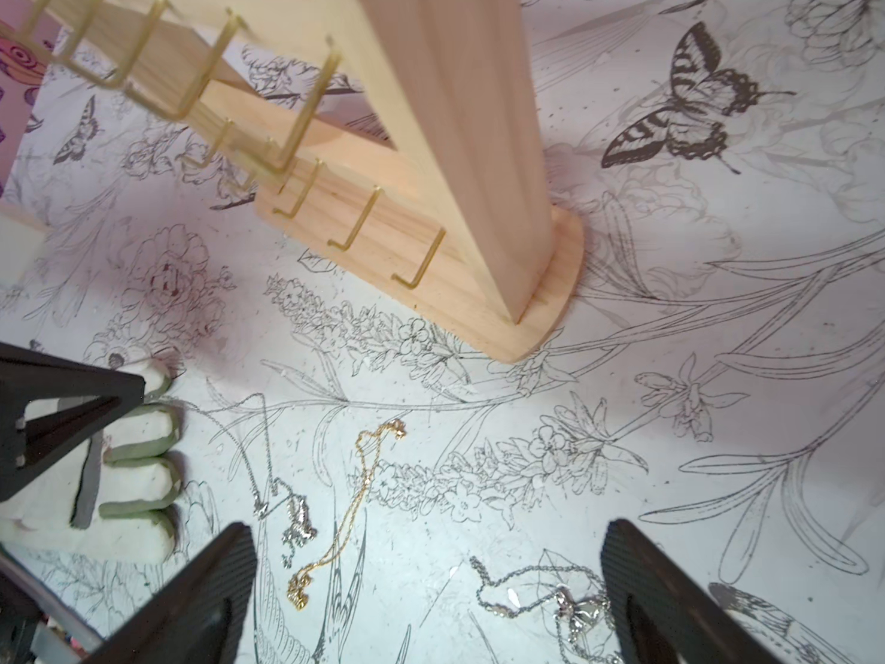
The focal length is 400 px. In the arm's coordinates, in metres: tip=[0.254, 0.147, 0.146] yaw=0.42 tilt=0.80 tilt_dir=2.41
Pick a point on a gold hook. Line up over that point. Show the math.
Gold hook: at (338, 246)
Spot straight below the gripper: (527, 481)
Offset right in the image: about -0.115 m
Offset up in the image: about 0.137 m
Image right, in the arm's axes = (cos(yaw), sin(yaw)) = (cos(0.42), sin(0.42)) = (0.913, 0.408)
Image up, in the arm's axes = (-sin(yaw), cos(yaw)) = (-0.408, 0.913)
Move = offset right * image right + offset up * image up = -0.115 * (0.913, 0.408) + 0.137 * (-0.408, 0.913) = (-0.161, 0.078) m
New position = tip + move = (0.254, 0.147) + (-0.161, 0.078) = (0.093, 0.225) m
Distance to move = sqrt((-0.161)^2 + 0.078^2) = 0.179 m
Lined up before the move (within 0.02 m)? 0.179 >= 0.02, so no
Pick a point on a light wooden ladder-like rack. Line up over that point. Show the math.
Light wooden ladder-like rack: at (390, 22)
Spot straight below the gripper: (527, 481)
Offset right in the image: about 0.015 m, ignoring height (the point only appears left of the landing spot because of the viewpoint)
Offset up in the image: about 0.083 m
Image right, in the arm's axes = (cos(yaw), sin(yaw)) = (cos(0.42), sin(0.42)) = (0.913, 0.408)
Image up, in the arm's axes = (-sin(yaw), cos(yaw)) = (-0.408, 0.913)
Move = offset right * image right + offset up * image up = 0.015 * (0.913, 0.408) + 0.083 * (-0.408, 0.913) = (-0.020, 0.082) m
New position = tip + move = (0.254, 0.147) + (-0.020, 0.082) = (0.234, 0.229) m
Distance to move = sqrt((-0.020)^2 + 0.082^2) = 0.084 m
Lined up before the move (within 0.02 m)? 0.084 >= 0.02, so no
